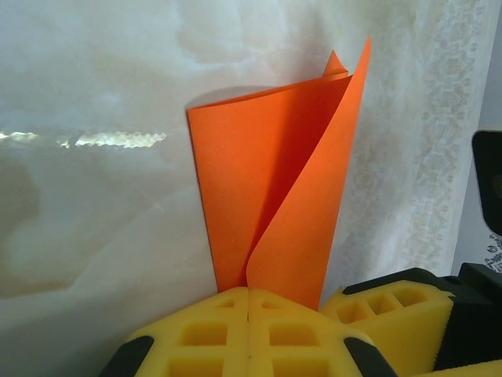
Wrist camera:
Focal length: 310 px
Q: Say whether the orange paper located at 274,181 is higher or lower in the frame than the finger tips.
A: Higher
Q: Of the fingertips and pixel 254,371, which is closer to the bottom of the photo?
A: Pixel 254,371
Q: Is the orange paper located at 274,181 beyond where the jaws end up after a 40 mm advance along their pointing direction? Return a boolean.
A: False
